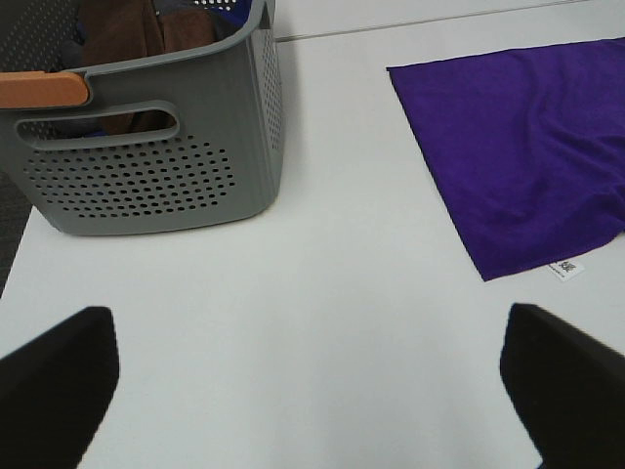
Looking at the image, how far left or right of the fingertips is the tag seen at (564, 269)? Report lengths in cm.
23 to the right

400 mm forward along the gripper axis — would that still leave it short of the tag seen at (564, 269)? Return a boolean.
false

